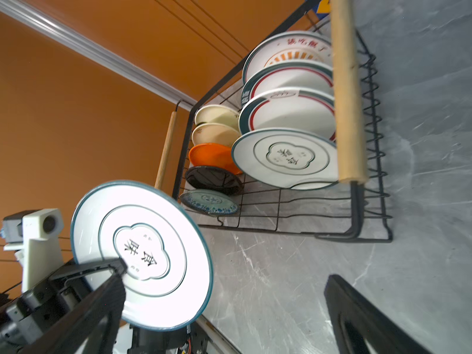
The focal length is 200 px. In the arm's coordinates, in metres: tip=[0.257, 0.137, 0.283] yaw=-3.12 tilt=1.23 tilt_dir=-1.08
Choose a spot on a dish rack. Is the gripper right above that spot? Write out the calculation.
Dish rack: pixel (288, 230)
Where the gripper would land: (401, 289)
Error right in the picture ≈ -0.147 m
Error up in the picture ≈ 0.099 m
Picture right, in the arm's axes = (cos(yaw), sin(yaw)) = (cos(-3.12), sin(-3.12)) = (-1.000, -0.022)
Picture up, in the arm's axes = (-sin(yaw), cos(yaw)) = (0.022, -1.000)
Move = error right * picture right + error up * picture up = -0.147 * (-1.000, -0.022) + 0.099 * (0.022, -1.000) = (0.149, -0.096) m
New position = tip + move = (0.257, 0.137) + (0.149, -0.096) = (0.406, 0.041) m
Length of the move = sqrt(0.149^2 + (-0.096)^2) = 0.177 m
Lined up (within 0.02 m)? 0.177 >= 0.02, so no
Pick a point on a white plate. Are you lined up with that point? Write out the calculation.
White plate: pixel (140, 255)
Where the gripper would land: (401, 289)
Error right in the picture ≈ -0.175 m
Error up in the picture ≈ 0.036 m
Picture right, in the arm's axes = (cos(yaw), sin(yaw)) = (cos(-3.12), sin(-3.12)) = (-1.000, -0.022)
Picture up, in the arm's axes = (-sin(yaw), cos(yaw)) = (0.022, -1.000)
Move = error right * picture right + error up * picture up = -0.175 * (-1.000, -0.022) + 0.036 * (0.022, -1.000) = (0.176, -0.032) m
New position = tip + move = (0.257, 0.137) + (0.176, -0.032) = (0.433, 0.105) m
Length of the move = sqrt(0.176^2 + (-0.032)^2) = 0.179 m
Lined up (within 0.02 m)? 0.179 >= 0.02, so no
